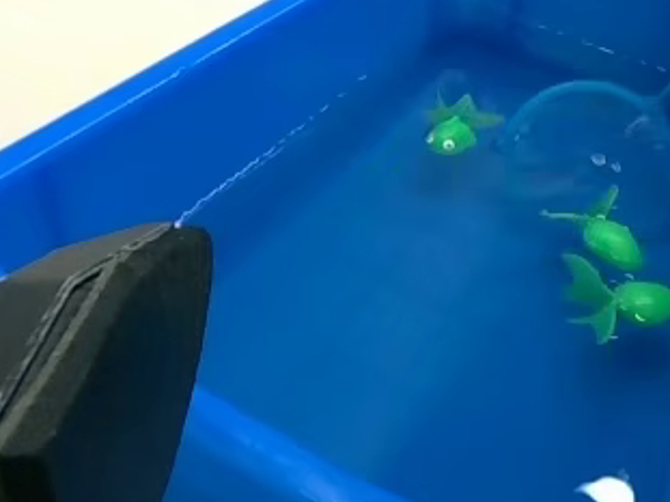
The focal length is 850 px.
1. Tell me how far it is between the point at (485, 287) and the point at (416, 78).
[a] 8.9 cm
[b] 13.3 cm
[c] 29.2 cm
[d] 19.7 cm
b
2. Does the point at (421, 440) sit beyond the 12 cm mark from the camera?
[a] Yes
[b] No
a
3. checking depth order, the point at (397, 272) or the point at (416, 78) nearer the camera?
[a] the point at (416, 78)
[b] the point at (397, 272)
b
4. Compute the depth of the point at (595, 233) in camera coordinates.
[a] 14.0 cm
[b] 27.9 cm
b
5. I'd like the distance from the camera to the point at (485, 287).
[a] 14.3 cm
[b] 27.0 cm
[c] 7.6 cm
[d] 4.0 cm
b
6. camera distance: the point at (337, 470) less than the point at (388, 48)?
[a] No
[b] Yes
b
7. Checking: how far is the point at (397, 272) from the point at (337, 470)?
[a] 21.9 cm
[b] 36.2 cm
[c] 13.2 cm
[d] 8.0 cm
c
